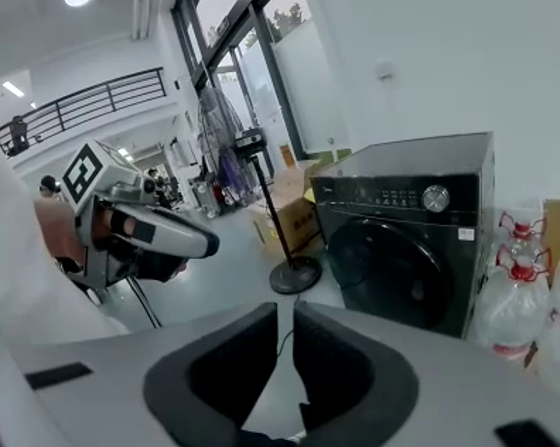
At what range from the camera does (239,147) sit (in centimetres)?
112.8

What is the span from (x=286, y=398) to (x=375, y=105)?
164.4 cm

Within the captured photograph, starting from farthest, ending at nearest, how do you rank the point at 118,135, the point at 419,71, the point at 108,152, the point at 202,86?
the point at 118,135 → the point at 202,86 → the point at 419,71 → the point at 108,152

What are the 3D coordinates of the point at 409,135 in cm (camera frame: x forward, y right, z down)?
(104.9, 74.4, -49.5)

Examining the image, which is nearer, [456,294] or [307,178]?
[456,294]

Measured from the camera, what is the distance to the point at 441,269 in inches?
19.46

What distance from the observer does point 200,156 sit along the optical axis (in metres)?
4.209

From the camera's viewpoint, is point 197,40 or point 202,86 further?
point 202,86

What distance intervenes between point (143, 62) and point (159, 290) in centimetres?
528.9

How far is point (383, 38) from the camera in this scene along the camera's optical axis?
0.861m

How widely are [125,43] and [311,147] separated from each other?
218.03 inches

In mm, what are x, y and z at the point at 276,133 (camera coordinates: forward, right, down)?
(2515, -47, -1114)

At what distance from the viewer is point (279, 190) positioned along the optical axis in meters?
2.018

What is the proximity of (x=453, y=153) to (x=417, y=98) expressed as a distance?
661 mm

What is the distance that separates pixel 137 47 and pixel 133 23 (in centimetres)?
73.2

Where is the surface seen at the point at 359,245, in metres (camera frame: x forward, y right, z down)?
(0.721, 0.277, 0.079)

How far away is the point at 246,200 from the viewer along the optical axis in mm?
3714

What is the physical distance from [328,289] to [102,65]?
639.7cm

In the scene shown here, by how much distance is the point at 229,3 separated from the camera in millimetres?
1910

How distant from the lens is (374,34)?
88.4 cm

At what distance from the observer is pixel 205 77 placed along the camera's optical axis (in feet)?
10.916

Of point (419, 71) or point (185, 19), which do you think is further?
point (185, 19)

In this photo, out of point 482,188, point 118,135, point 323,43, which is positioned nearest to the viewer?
point 482,188
